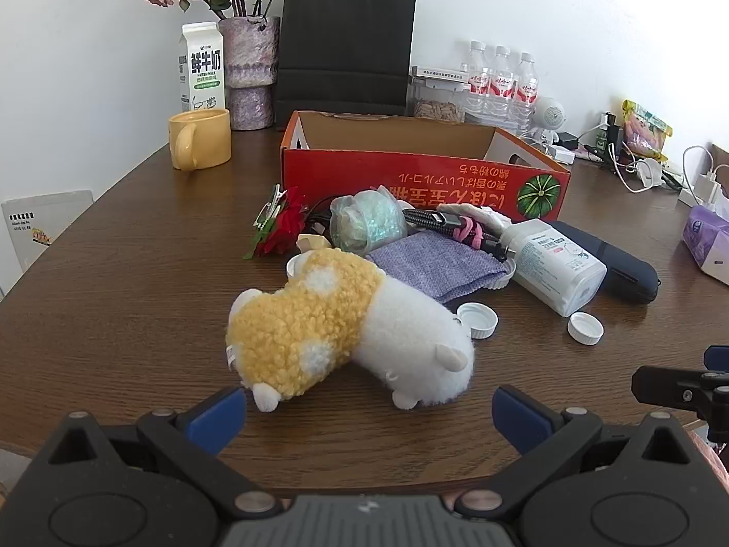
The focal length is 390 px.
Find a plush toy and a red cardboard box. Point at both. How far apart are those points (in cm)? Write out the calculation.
Plush toy: pixel (338, 310), depth ≈ 20.1 cm
Red cardboard box: pixel (430, 163), depth ≈ 37.3 cm
Gap across the image ≈ 16.0 cm
Depth gap = 37.3 − 20.1 = 17.2 cm
Straight-line distance = √(gap across the image² + depth gap²) = √(16.0² + 17.2²) = 23.5 cm
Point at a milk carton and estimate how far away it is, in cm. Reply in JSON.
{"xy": [200, 48], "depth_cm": 55.1}
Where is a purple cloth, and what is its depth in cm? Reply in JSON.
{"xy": [428, 261], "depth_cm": 28.6}
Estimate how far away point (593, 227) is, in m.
0.463
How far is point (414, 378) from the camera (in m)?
0.195
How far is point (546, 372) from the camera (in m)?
0.240
